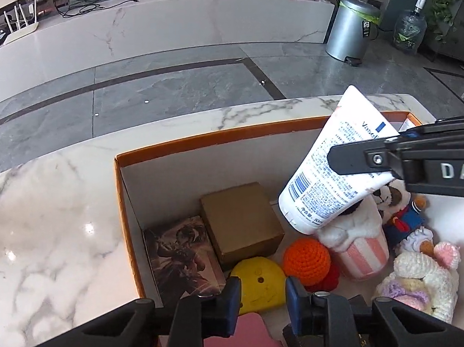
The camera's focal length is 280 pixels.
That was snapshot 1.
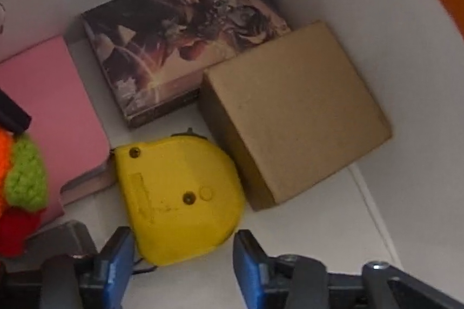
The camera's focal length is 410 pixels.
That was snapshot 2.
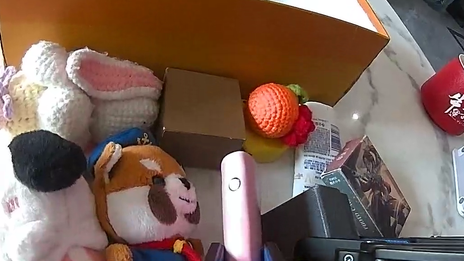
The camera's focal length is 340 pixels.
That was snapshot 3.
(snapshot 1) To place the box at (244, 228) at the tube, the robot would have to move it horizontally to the right in the image.
